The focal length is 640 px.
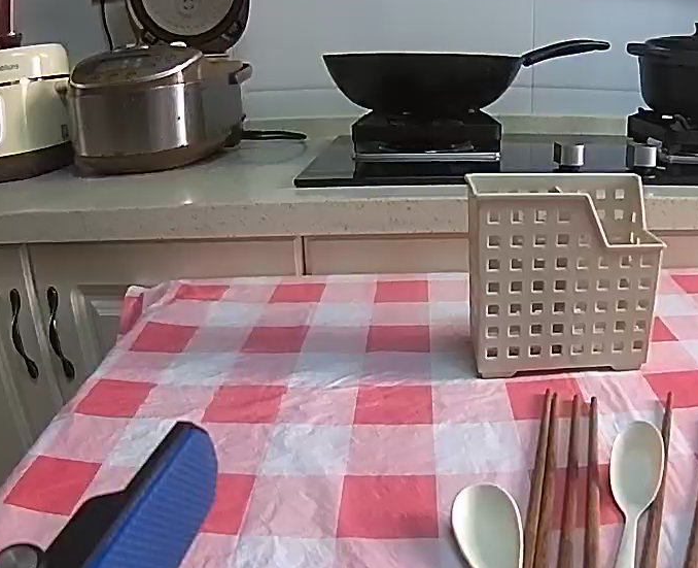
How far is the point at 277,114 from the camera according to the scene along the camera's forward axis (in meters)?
1.256

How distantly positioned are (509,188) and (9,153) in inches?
33.30

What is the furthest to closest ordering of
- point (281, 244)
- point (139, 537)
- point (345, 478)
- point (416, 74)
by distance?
point (416, 74) > point (281, 244) > point (345, 478) > point (139, 537)

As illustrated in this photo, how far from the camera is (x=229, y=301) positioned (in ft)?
2.216

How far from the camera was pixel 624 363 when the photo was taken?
1.551 feet

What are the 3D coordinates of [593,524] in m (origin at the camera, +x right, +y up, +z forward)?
(0.127, -0.133, 0.310)

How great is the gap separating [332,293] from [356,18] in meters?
0.720

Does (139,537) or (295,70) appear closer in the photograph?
(139,537)

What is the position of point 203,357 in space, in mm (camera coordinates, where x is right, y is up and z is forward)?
(-131, -65, 557)

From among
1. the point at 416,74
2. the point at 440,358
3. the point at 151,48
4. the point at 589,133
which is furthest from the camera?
the point at 589,133

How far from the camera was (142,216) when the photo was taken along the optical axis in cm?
71.8

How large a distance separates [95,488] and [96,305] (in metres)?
0.450

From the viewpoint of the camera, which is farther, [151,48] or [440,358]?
[151,48]

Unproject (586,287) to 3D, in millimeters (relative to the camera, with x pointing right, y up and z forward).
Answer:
(176, -3, 452)

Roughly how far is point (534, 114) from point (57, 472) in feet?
3.601

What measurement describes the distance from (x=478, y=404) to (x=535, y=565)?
170 mm

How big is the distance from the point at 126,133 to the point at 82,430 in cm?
57.7

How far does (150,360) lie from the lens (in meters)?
0.552

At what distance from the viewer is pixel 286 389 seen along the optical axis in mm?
496

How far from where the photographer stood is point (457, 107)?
0.880 m

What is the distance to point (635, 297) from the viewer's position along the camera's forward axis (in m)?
0.451

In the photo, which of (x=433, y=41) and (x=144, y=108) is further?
(x=433, y=41)

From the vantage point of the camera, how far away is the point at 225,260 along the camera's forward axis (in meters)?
0.738
